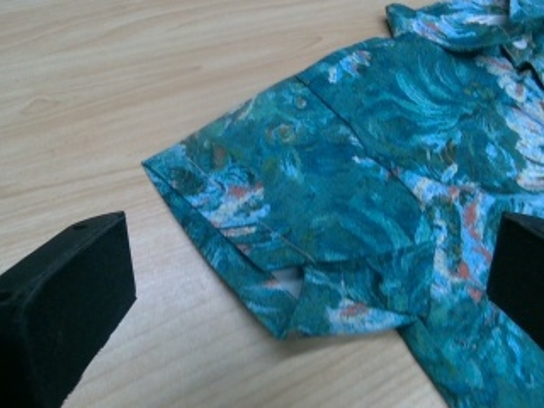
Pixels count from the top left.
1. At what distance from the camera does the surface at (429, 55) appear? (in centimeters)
26.4
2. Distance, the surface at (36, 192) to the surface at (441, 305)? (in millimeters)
209
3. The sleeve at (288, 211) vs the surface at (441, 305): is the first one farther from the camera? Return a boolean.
True
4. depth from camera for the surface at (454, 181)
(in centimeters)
21.6
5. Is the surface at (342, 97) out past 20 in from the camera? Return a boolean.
False
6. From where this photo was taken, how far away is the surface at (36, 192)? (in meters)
0.193
